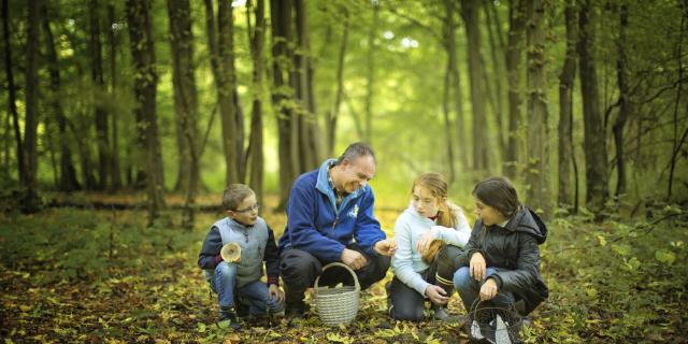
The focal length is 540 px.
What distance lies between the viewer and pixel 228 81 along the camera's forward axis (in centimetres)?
828

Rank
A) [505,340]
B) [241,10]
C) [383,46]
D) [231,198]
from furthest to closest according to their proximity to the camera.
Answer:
[383,46] > [241,10] > [231,198] > [505,340]

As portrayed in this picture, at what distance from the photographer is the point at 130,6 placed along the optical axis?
8.53 meters

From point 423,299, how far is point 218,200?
1002 centimetres

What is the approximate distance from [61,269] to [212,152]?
505 inches

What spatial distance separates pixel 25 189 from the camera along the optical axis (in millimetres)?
8977

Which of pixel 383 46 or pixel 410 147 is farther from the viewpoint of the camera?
pixel 410 147

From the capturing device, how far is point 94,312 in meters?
4.77

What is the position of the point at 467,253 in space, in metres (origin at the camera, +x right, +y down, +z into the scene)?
(0.87, 0.58, 3.86)

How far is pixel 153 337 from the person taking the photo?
409cm

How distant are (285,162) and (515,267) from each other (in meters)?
7.33

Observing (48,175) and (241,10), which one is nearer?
(241,10)

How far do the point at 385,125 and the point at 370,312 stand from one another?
67.5 feet

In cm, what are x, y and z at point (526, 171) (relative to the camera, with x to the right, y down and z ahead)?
(237, -1, 709)

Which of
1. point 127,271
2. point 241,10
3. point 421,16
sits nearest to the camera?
point 127,271

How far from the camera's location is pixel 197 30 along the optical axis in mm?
17219

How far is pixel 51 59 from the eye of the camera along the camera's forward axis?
40.8 feet

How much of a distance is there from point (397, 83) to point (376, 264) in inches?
682

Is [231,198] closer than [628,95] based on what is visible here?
Yes

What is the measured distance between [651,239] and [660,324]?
57.2 inches

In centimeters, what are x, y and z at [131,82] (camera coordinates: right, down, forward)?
(-497, -210, 1273)

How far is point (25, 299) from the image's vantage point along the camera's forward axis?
196 inches

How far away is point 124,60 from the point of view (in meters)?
13.0
